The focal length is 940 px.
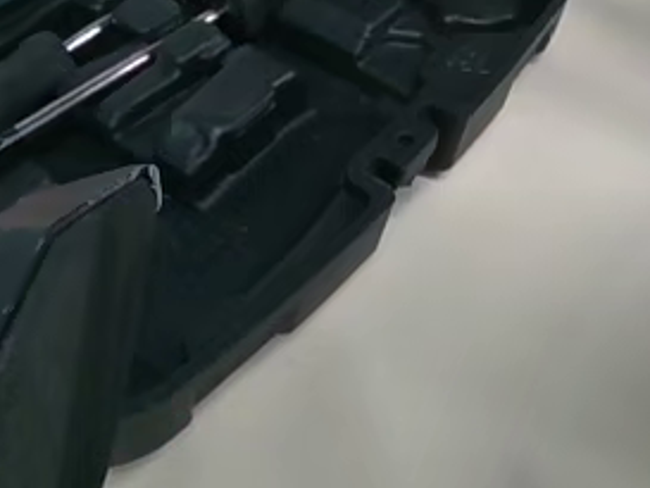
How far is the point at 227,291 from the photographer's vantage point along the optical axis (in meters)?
0.236

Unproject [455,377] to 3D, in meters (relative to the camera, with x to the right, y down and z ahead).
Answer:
(0.033, 0.034, 0.241)

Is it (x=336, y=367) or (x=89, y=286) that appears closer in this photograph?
(x=89, y=286)

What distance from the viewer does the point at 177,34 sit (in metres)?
0.283

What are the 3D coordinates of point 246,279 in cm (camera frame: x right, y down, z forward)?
(-1.9, 0.9, 23.9)

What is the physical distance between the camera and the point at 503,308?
255mm

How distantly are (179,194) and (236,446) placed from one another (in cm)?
7.0

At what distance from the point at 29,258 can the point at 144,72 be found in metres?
0.206

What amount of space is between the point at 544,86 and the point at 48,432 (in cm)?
26.3

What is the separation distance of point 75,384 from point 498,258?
7.71 inches

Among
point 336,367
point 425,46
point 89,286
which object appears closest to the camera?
point 89,286

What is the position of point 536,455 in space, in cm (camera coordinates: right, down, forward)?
(5.1, 5.1, 23.0)

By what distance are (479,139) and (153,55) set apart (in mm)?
103

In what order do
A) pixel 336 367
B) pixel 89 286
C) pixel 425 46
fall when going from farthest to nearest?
pixel 425 46, pixel 336 367, pixel 89 286

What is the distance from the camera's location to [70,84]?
27.1 centimetres

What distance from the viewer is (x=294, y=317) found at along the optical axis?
0.238 metres

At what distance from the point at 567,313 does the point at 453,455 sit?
0.178ft

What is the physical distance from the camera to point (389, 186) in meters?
0.252

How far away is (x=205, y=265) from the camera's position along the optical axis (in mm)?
241

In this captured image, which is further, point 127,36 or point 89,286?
point 127,36

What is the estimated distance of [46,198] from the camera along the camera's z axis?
0.300ft

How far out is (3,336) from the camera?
0.070 m

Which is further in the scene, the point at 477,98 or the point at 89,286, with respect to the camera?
the point at 477,98
